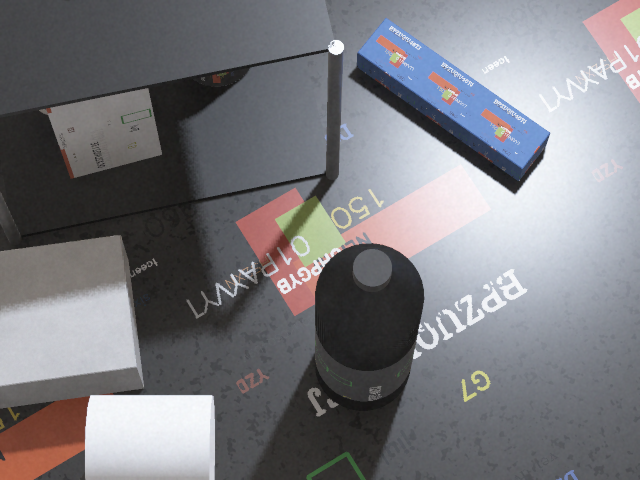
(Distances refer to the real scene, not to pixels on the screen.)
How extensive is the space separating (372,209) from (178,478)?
61.8 centimetres

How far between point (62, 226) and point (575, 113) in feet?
1.63

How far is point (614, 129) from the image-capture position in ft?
6.25

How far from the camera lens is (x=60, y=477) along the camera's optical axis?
1802 millimetres

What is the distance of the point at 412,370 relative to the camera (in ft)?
6.01

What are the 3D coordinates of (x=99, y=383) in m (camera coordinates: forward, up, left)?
(1.784, -0.128, 0.196)

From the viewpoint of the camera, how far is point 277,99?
74.97 inches

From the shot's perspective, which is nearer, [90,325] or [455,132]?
[90,325]

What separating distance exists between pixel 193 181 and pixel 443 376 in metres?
0.30

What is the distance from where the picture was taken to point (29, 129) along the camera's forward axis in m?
1.89

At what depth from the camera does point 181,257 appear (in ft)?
6.12

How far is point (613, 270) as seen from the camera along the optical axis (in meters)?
1.86

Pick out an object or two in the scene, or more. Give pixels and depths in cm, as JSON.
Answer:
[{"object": "box", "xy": [452, 99], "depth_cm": 187.2}]

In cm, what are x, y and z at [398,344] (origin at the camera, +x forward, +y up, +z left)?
(161.5, -8.4, -6.3)

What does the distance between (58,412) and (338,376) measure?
275 mm

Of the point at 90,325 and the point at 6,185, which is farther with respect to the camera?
the point at 6,185

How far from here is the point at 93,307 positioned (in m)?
1.76
